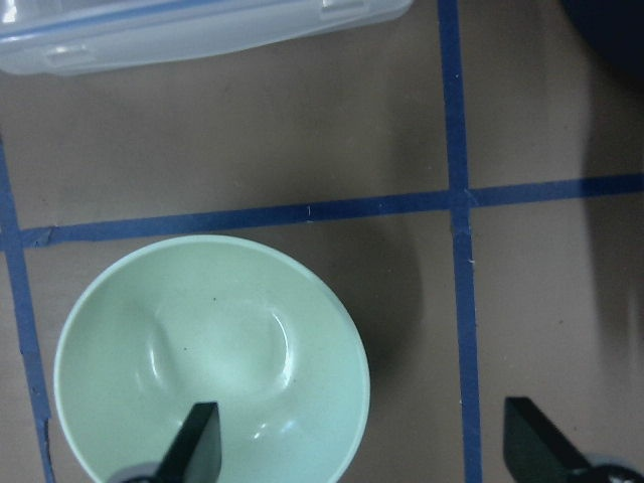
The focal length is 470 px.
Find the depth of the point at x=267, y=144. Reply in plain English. The point at x=267, y=144 lies at roughly 23.9 cm from the camera.
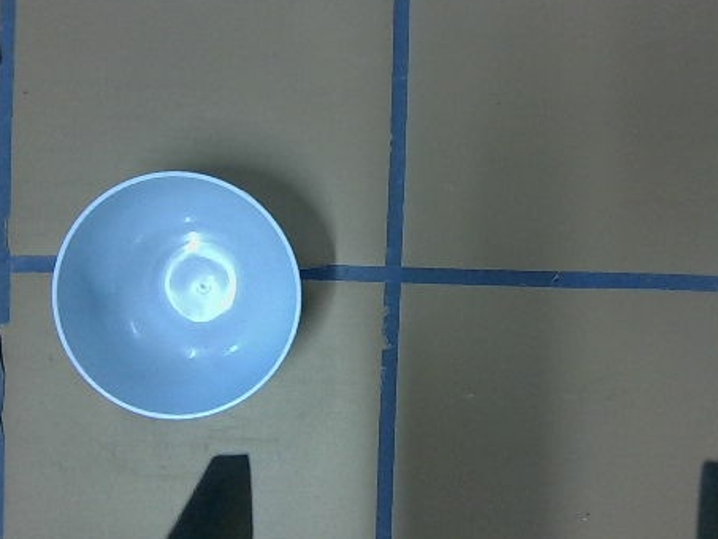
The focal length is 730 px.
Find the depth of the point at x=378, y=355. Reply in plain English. The point at x=378, y=355 lies at roughly 46.3 cm from the camera.
